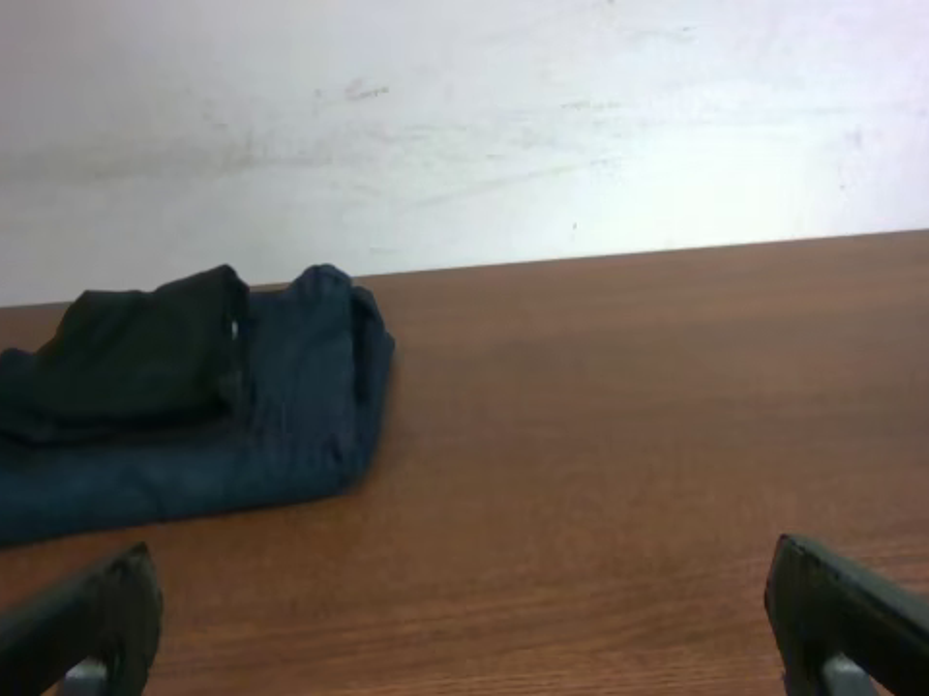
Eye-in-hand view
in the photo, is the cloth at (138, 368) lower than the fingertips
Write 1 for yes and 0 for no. 0.
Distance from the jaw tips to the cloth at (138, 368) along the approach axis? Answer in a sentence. The approach-axis offset between the TCP and the cloth at (138, 368) is 25.4 cm.
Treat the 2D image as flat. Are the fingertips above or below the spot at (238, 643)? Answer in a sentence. The fingertips appear above the spot at (238, 643) in the 2D image.
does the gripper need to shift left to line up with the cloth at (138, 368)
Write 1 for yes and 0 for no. 1
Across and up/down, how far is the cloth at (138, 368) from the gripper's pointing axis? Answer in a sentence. In the end effector's frame, pointing the fingers straight at the cloth at (138, 368) calls for a shift of 19.4 cm left and 10.0 cm down.
